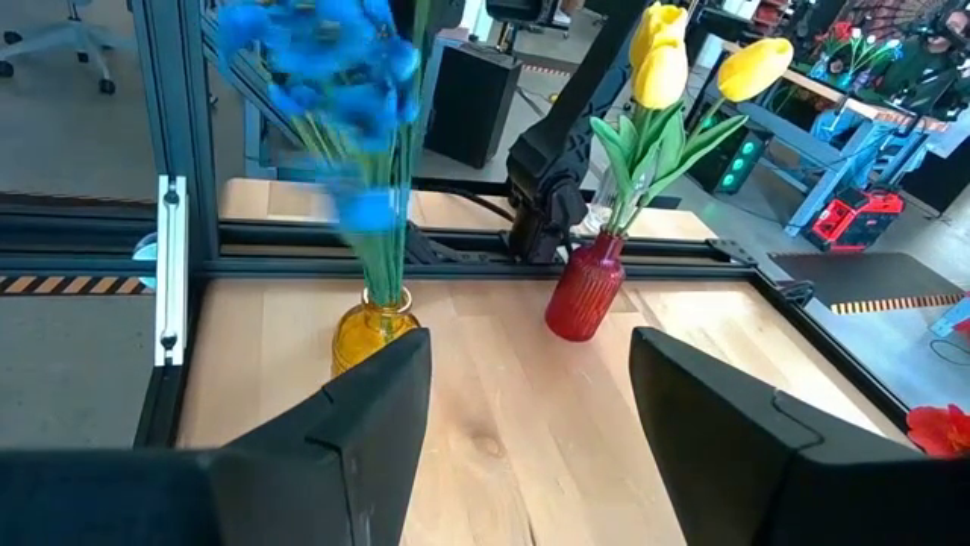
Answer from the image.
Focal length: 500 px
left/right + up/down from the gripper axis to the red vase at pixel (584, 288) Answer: right 9.1 centimetres / down 13.7 centimetres
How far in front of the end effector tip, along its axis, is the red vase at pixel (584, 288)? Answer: approximately 36.5 centimetres
